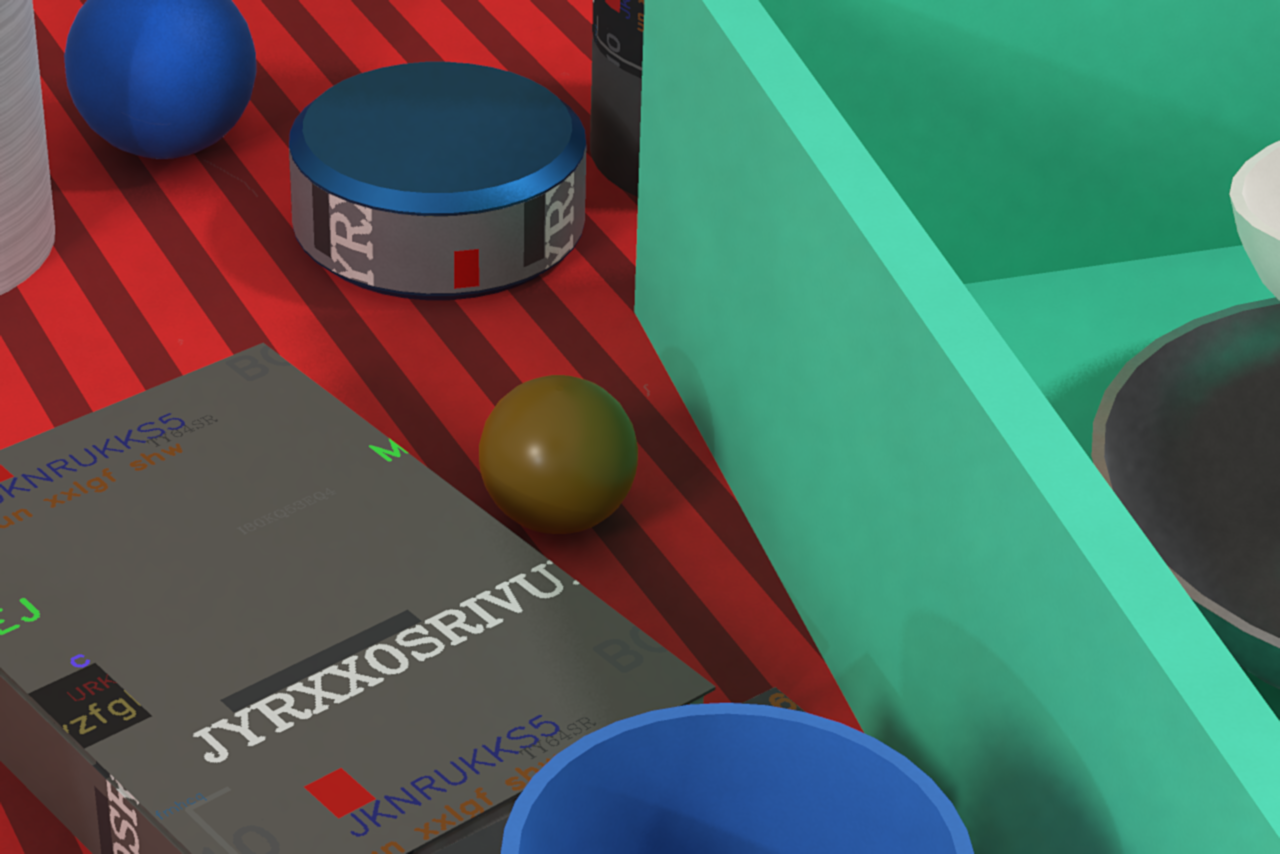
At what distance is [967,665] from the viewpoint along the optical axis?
1.996 ft

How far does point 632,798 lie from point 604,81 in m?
0.375

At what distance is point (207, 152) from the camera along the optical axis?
892 millimetres

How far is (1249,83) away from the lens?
827 mm

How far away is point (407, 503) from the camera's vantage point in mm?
700

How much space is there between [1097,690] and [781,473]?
181 millimetres

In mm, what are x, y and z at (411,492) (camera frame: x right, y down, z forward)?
(-55, 16, 703)

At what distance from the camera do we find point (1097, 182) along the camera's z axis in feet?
2.725

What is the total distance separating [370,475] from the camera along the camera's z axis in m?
0.708

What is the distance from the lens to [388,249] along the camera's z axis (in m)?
0.815

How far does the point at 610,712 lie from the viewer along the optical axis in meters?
0.639

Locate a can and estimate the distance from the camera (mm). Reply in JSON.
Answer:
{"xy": [437, 180], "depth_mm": 813}

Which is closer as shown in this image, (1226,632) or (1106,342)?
(1226,632)

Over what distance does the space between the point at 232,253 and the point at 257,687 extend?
0.760ft

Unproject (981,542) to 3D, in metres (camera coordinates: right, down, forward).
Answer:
(0.069, 0.023, 0.590)

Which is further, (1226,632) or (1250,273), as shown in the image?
(1250,273)

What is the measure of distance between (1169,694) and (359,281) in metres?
0.367

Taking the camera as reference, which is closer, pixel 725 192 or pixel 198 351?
pixel 725 192
